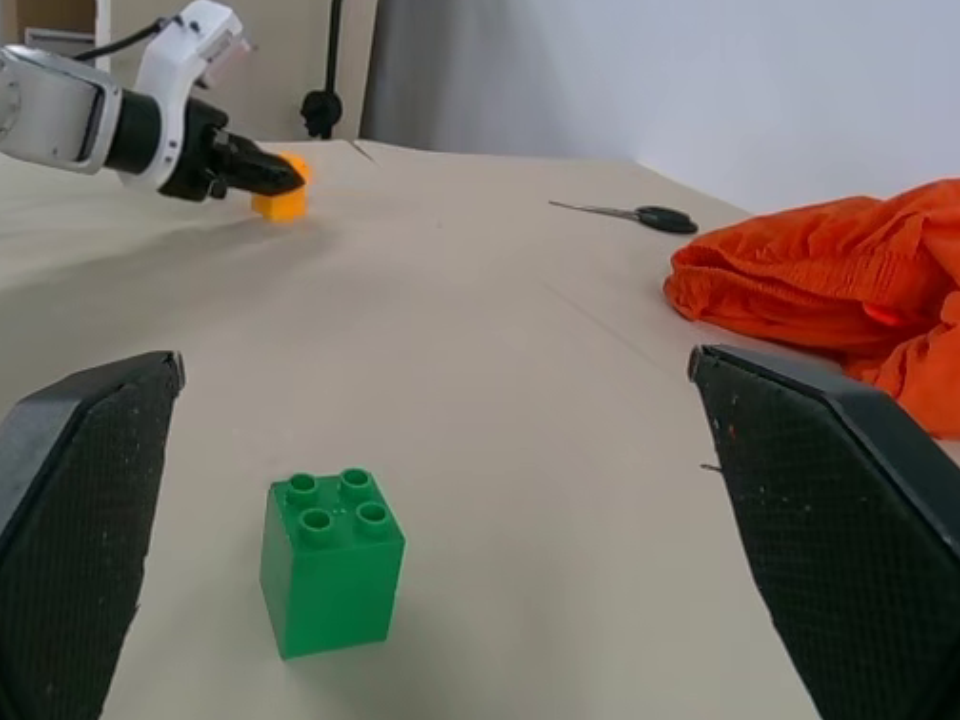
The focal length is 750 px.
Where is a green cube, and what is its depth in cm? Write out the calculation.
Location: (334, 559)
Endpoints: (324, 474), (341, 648)
Size in pixels = √((341 - 324)² + (648 - 474)²) = 175 px
Physical size ≈ 4.9 cm
Depth = focal length × physical size / size in pixels = 750 × 4.9 / 175 = 21.0 cm
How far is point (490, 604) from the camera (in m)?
0.238
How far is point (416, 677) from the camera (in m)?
0.209
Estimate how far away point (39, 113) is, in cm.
38.4
